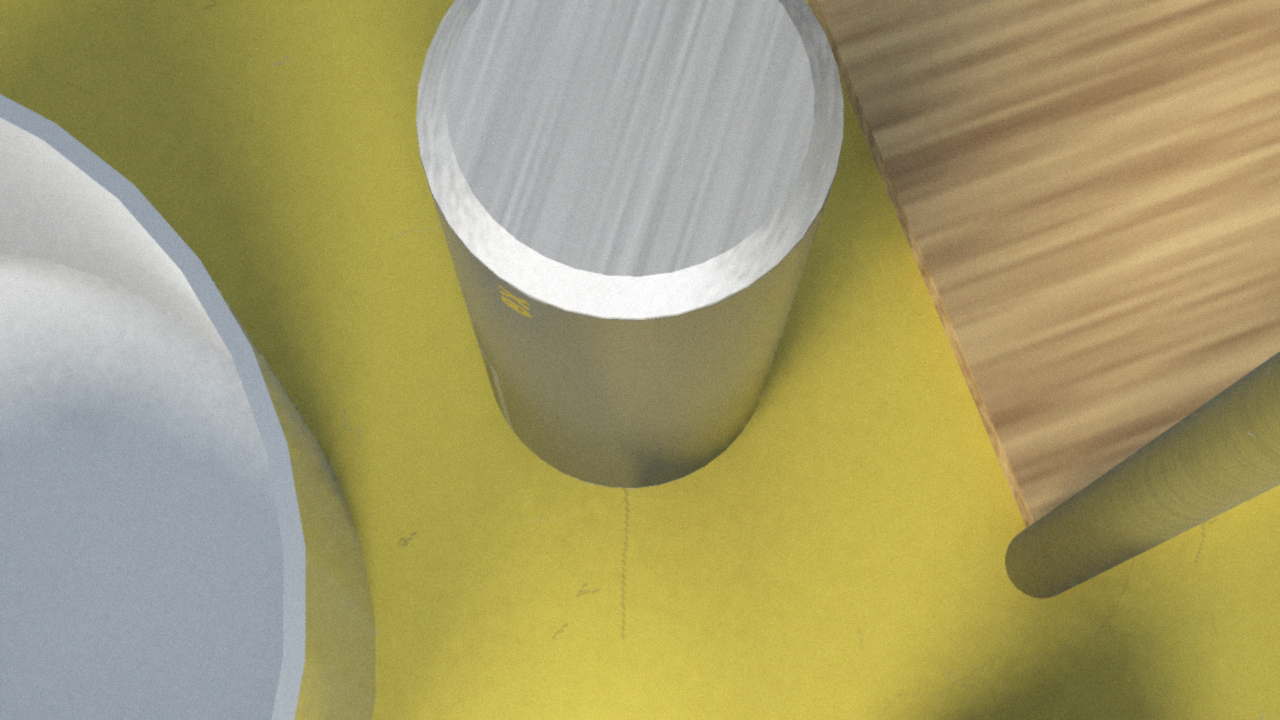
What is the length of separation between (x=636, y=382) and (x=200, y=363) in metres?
0.124

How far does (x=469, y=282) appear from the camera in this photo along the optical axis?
0.256 meters

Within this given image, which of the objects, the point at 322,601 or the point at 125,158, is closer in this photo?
the point at 322,601

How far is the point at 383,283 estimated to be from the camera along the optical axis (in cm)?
36.7

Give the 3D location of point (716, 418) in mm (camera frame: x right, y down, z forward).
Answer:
(12, 9, 311)

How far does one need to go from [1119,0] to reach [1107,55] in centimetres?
1.2

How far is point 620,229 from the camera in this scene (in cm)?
23.0

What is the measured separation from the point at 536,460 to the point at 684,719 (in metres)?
0.055

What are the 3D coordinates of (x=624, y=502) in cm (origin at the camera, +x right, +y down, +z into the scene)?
(-0.3, 2.7, 35.8)

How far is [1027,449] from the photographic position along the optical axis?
353 millimetres

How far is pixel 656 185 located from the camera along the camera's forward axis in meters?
0.231

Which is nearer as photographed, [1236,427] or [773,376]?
[1236,427]

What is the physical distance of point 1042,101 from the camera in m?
0.369

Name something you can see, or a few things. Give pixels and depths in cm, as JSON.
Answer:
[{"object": "can", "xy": [629, 213], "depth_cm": 23.0}]

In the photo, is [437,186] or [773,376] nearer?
[437,186]

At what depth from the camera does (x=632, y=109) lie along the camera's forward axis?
233 mm

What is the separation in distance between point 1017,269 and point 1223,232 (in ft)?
0.132

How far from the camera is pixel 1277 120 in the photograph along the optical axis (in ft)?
1.209
